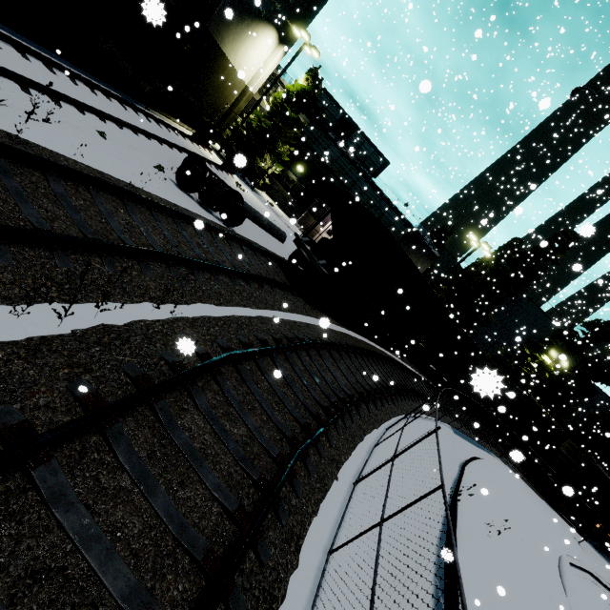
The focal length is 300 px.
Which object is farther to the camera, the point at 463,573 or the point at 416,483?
the point at 416,483

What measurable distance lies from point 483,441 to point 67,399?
87.8 ft

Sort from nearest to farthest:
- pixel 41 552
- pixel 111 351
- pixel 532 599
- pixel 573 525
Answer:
pixel 41 552 < pixel 111 351 < pixel 532 599 < pixel 573 525

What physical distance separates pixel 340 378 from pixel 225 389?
5.26 m

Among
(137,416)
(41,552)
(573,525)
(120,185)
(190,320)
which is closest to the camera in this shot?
(41,552)

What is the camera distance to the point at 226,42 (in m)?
18.2

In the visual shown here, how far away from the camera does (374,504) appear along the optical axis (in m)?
6.39

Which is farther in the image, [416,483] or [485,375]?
[416,483]

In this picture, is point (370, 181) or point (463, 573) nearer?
point (463, 573)

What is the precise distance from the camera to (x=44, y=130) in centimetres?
692

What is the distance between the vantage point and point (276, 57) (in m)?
22.7

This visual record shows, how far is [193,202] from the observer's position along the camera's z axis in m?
11.2

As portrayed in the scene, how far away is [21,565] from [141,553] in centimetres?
90

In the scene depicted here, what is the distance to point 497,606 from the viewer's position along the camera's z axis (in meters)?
6.92

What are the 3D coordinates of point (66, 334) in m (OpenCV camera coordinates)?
(-3.02, 0.37, 3.86)

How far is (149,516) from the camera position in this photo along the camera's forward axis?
3.07 m

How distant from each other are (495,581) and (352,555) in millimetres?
5781

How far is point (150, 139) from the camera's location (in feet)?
39.7

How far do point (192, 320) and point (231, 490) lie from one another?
322 centimetres

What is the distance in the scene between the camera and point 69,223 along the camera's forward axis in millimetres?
5180

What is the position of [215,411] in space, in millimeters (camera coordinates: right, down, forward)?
(-1383, 1650, 4734)

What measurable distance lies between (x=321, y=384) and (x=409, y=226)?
24.0 metres

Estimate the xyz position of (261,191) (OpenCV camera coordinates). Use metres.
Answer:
(-3.61, -9.48, 25.38)
